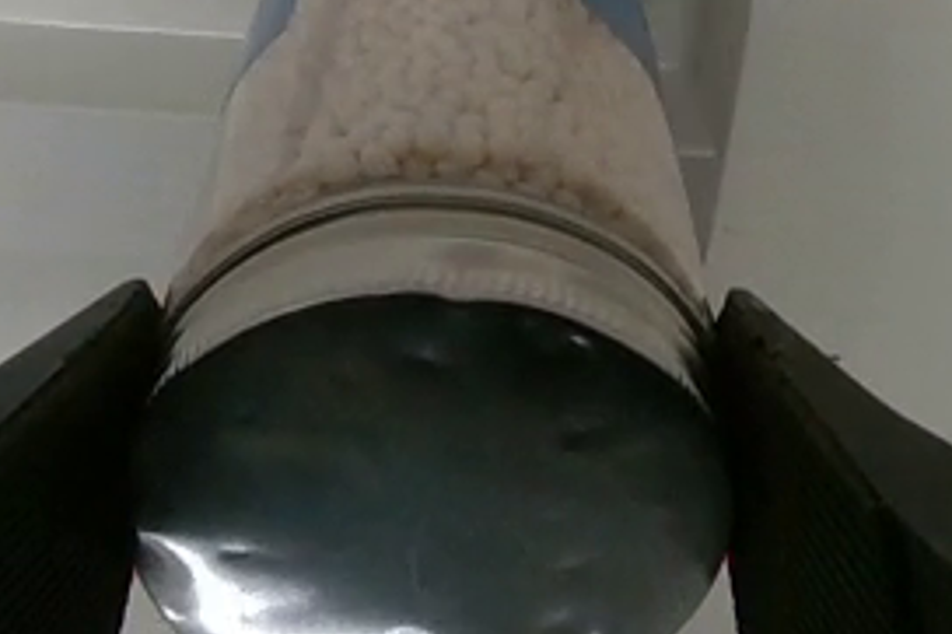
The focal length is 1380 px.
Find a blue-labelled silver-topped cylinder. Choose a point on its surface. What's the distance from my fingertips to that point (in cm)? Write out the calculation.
Where the fingertips would meet: at (439, 317), depth ≈ 14.9 cm
Blue-labelled silver-topped cylinder: at (432, 492), depth ≈ 12.1 cm
Ahead = object depth - fingertip depth = 12.1 - 14.9 = -2.8 cm
Right of the fingertips ≈ 0.0 cm
Down from the fingertips ≈ 1.2 cm
Total distance = sqrt(ahead^2 + right^2 + down^2) = sqrt((-2.8)^2 + 0.0^2 + 1.2^2) = 3.0 cm
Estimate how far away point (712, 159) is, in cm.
28.4
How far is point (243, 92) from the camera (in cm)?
15.4
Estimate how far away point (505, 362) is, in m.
0.115
